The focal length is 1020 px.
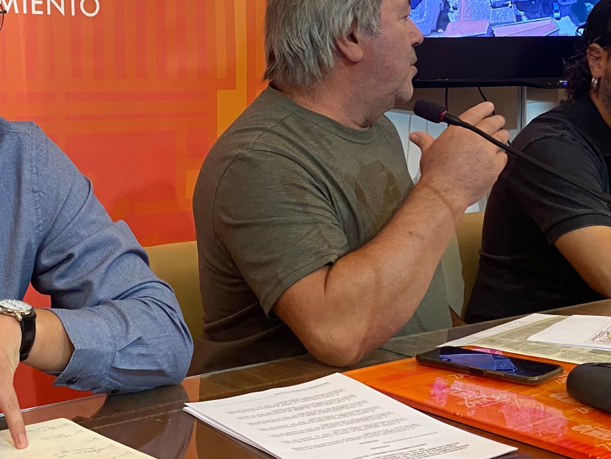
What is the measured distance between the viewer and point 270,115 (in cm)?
184

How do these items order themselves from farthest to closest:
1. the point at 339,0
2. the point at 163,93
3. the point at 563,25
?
1. the point at 563,25
2. the point at 163,93
3. the point at 339,0

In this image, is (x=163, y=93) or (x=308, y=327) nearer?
(x=308, y=327)

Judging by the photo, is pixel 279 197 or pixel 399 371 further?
pixel 279 197

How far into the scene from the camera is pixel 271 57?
1942 millimetres

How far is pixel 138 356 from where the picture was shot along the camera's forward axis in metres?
1.24

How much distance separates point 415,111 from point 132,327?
0.62m

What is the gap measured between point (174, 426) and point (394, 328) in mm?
526

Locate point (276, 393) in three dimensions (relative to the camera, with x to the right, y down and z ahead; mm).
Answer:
(-35, 189, 1204)

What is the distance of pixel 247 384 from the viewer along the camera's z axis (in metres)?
1.27

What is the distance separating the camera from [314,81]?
1.89 m

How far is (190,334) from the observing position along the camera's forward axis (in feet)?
4.78

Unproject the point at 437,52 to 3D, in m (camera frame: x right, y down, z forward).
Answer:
(0.41, -0.55, 3.18)

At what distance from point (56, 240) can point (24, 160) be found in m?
0.12

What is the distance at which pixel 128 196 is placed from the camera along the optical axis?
2.64 metres

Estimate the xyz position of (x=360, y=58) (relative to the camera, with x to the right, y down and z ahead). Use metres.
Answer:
(0.10, -0.32, 1.89)

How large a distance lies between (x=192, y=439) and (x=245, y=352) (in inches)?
27.1

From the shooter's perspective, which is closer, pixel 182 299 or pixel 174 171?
pixel 182 299

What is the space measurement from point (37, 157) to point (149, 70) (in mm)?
1248

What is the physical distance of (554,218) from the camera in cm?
207

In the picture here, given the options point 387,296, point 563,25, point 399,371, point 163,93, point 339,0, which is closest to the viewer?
point 399,371

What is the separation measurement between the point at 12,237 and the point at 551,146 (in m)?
1.23

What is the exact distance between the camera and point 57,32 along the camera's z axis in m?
2.47
